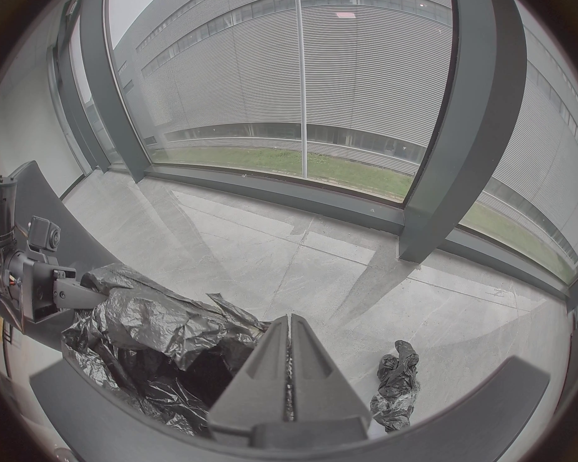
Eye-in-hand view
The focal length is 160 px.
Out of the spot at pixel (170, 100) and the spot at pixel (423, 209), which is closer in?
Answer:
Going with the spot at pixel (423, 209).
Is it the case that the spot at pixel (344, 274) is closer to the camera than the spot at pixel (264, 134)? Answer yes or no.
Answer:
yes
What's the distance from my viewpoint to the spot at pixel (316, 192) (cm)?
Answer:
Roughly 49.5 centimeters from the viewpoint.
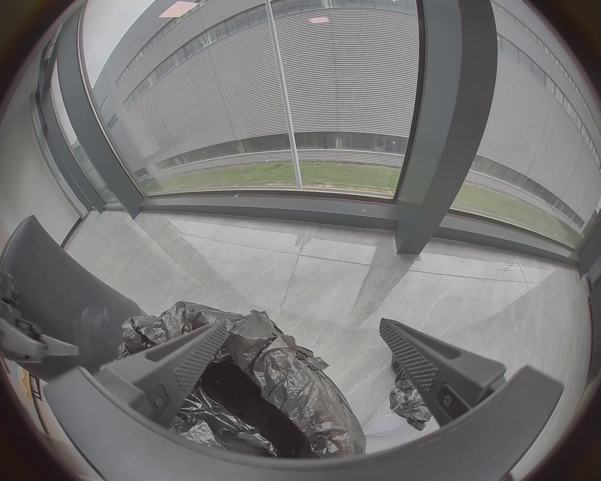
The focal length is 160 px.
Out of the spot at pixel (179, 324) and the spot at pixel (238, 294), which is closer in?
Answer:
Going with the spot at pixel (179, 324).
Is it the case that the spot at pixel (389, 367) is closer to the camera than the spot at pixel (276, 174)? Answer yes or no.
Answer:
yes
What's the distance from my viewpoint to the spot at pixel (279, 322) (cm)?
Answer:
Roughly 33.5 centimeters from the viewpoint.
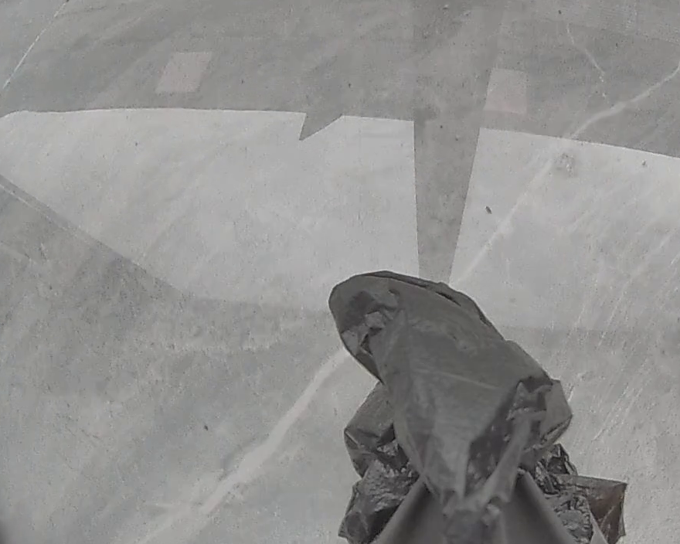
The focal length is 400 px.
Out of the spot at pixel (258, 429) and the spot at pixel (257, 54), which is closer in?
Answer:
Going with the spot at pixel (258, 429).
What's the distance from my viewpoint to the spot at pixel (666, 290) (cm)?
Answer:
Roughly 13.5 centimeters from the viewpoint.
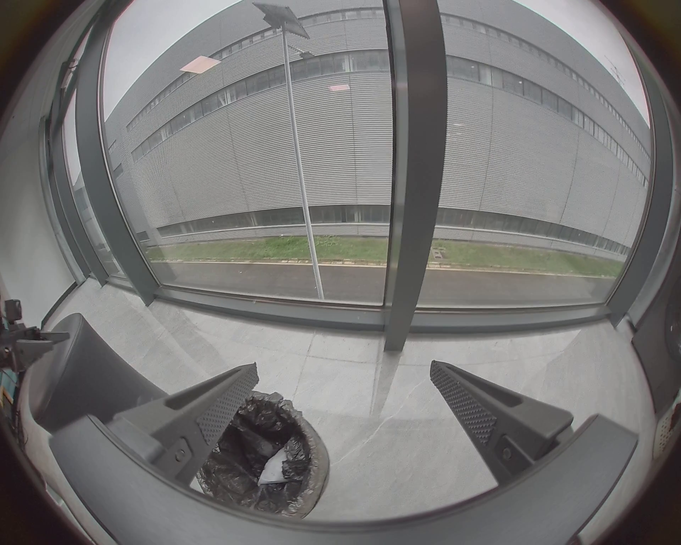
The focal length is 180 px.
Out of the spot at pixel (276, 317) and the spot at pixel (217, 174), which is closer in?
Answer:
Going with the spot at pixel (217, 174).
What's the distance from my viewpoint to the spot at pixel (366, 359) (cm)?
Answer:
Roughly 57.8 centimeters from the viewpoint.
